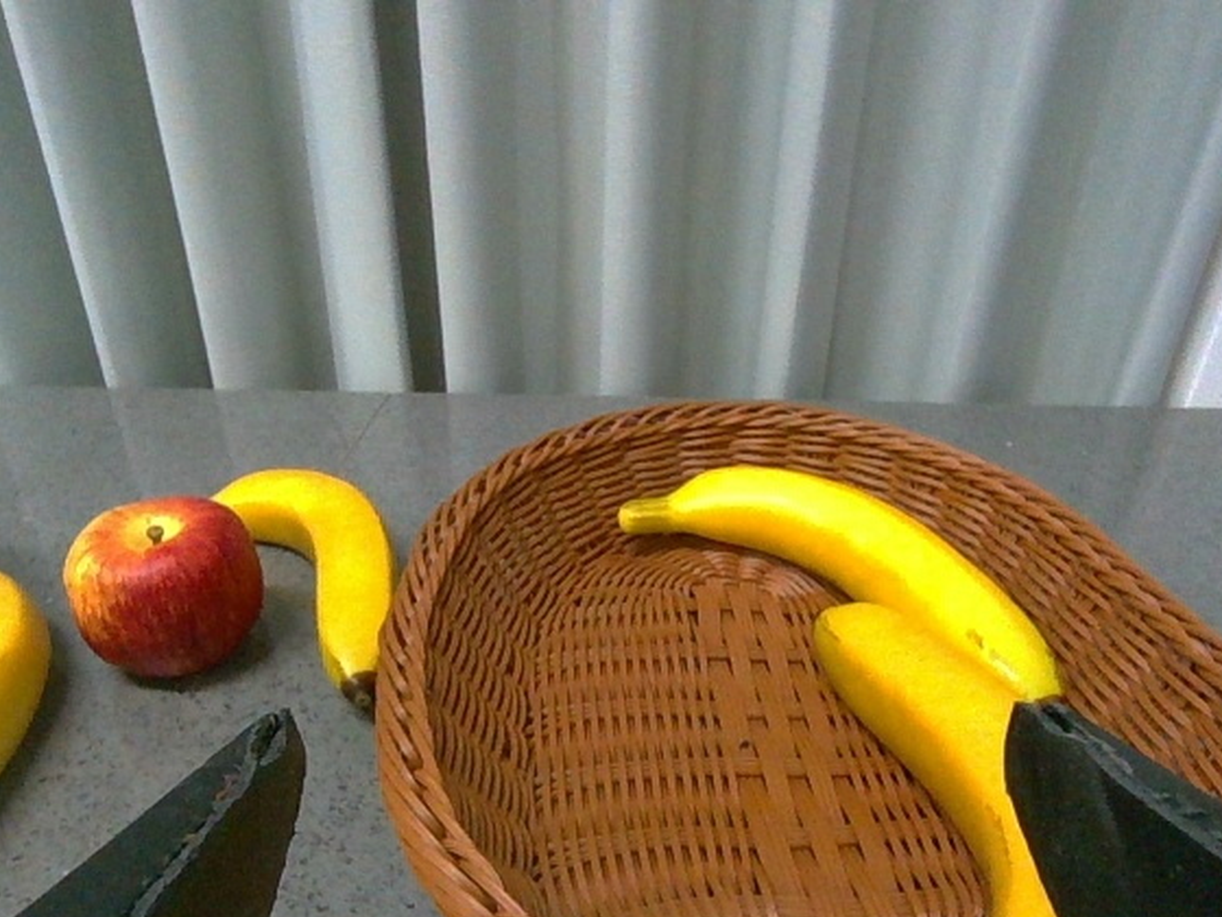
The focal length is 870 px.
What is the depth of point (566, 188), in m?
0.61
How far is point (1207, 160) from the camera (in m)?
0.54
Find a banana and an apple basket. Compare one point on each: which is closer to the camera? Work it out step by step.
Banana: pixel (825, 525), depth ≈ 37.0 cm
Apple basket: pixel (647, 813), depth ≈ 27.9 cm
Compare the depths: 27.9 < 37.0
Closer: apple basket
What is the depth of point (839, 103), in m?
0.54
